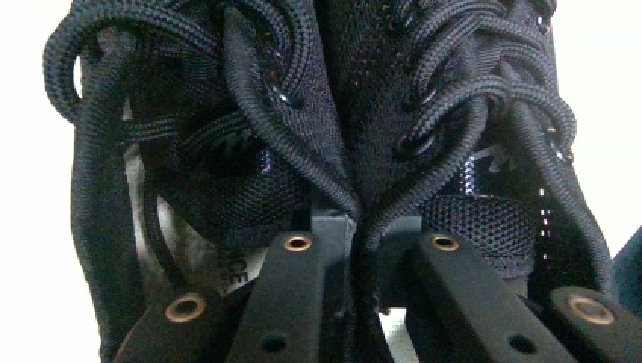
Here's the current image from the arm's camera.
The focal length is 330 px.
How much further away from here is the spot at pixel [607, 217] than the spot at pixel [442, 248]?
approx. 121 millimetres
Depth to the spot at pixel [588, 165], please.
approx. 191 millimetres
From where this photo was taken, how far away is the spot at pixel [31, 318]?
approx. 158 millimetres
